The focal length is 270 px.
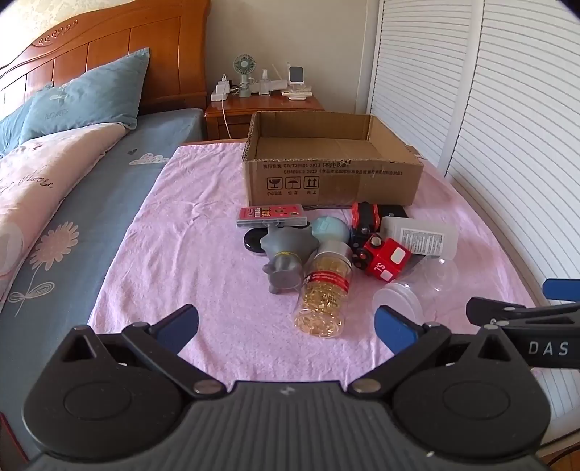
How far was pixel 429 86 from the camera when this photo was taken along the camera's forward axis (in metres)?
0.742

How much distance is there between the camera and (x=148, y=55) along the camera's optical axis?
2.862 ft

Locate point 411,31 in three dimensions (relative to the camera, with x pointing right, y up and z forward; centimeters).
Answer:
(49.6, 84.1, 73.5)

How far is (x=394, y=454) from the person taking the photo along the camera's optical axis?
1.43 inches

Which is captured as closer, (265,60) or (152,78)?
(152,78)

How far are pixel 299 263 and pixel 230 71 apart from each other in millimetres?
1274

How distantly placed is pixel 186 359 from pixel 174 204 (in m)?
0.249

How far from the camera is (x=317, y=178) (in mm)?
347

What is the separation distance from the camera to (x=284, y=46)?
1086 mm

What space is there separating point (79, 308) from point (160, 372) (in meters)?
0.399

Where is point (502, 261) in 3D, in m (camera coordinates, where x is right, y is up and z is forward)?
(0.314, -0.025, 0.301)

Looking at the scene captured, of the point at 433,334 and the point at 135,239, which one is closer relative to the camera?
the point at 433,334

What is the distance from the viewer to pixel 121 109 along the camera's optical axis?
80.8cm

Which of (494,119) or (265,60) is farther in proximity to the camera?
(265,60)

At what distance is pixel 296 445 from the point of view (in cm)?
4.2

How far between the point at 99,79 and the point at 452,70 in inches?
51.50

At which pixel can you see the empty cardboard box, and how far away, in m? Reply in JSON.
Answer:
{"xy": [334, 178], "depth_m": 0.347}

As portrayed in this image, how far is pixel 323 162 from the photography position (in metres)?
0.330
